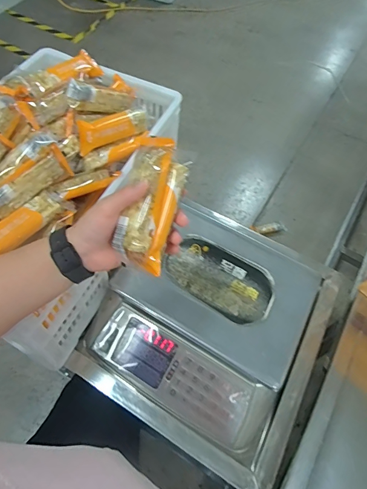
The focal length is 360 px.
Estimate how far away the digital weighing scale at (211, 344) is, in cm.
66.1
